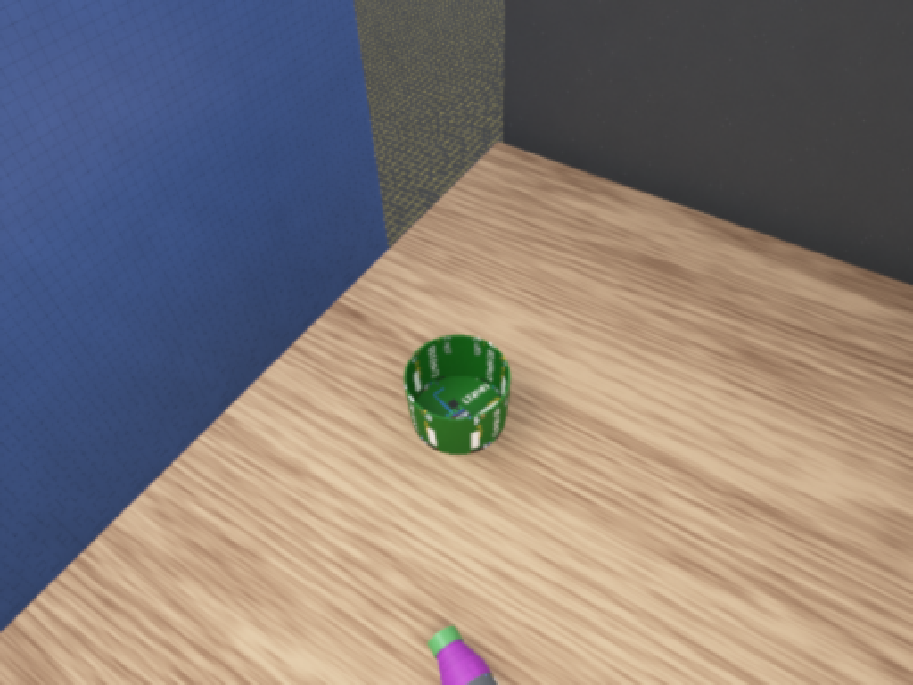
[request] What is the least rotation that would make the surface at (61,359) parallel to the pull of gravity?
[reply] 0 deg.
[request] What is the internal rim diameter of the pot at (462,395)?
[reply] 11 cm.
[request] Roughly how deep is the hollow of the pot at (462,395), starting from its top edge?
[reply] 7 cm.
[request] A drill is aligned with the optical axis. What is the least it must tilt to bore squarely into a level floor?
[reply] 40 deg.
